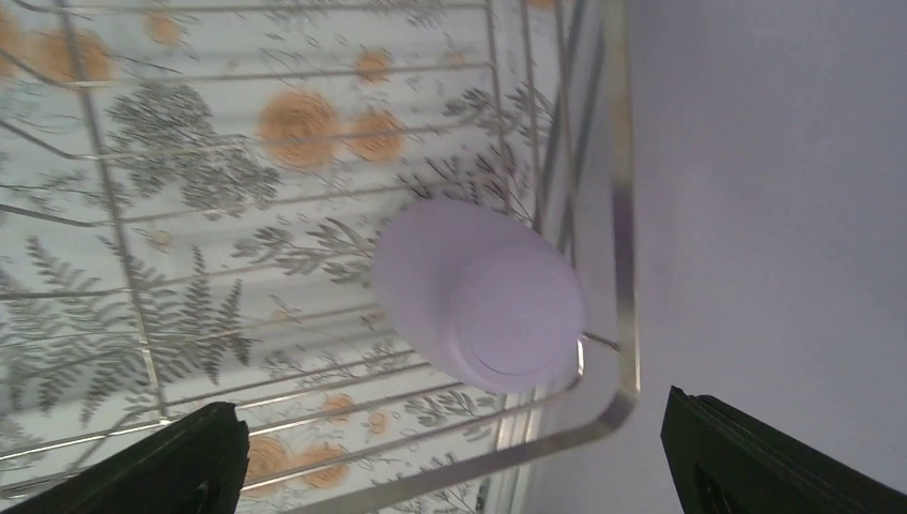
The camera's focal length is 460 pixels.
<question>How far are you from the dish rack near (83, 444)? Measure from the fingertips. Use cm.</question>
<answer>25.7 centimetres</answer>
